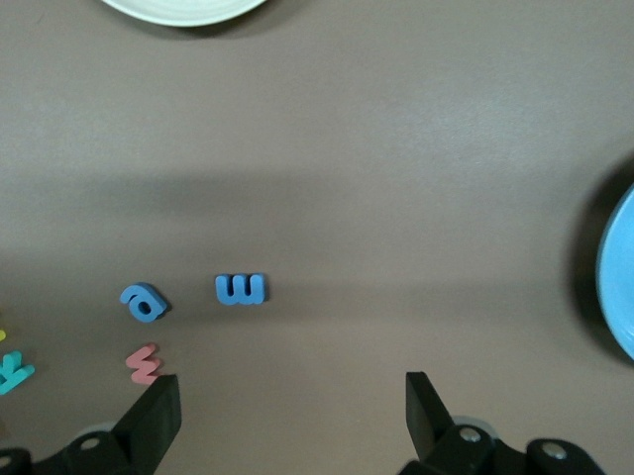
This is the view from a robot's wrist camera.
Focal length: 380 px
(1) distance from fingertips to the blue plate at 618,287 (centimeters)? A rough figure will do.
Solution: 26
